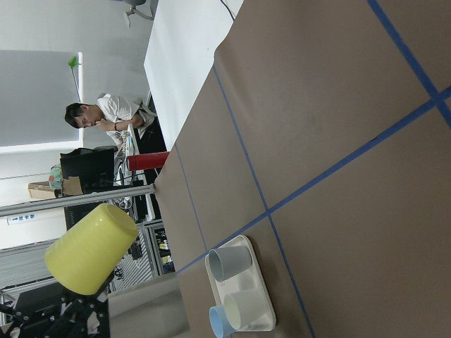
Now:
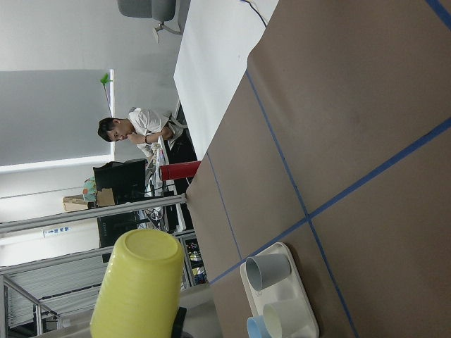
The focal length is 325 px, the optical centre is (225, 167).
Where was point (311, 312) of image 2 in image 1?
[268, 301]
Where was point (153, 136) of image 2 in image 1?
[123, 123]
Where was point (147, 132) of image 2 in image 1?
[117, 119]
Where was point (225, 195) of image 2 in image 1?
[191, 187]
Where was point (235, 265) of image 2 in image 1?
[201, 256]
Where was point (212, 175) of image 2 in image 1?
[180, 167]
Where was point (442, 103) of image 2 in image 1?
[387, 111]
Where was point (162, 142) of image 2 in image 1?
[132, 130]
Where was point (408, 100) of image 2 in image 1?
[358, 106]
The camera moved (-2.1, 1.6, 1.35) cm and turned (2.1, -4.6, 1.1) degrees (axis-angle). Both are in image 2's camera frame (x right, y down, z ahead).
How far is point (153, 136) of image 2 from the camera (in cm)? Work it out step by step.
Match in image 1: (123, 123)
Lens distortion: small
Without the rotation = (123, 123) rotated by (-2.1, 4.6, -1.1) degrees = (151, 138)
Disparity in x = 151 - 153 = -2 px, too small to triangulate
Depth ≈ 260.8 cm
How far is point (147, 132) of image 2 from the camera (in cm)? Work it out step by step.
Match in image 1: (117, 119)
Lens distortion: small
Without the rotation = (117, 119) rotated by (-2.1, 4.6, -1.1) degrees = (145, 134)
Disparity in x = 145 - 147 = -2 px, too small to triangulate
Depth ≈ 262.7 cm
